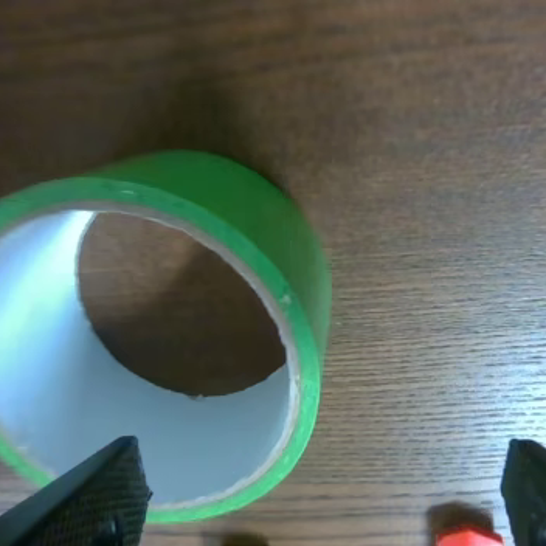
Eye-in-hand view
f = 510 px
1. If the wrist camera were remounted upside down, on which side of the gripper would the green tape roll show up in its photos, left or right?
Right
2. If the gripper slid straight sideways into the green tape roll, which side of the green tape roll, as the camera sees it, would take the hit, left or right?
Right
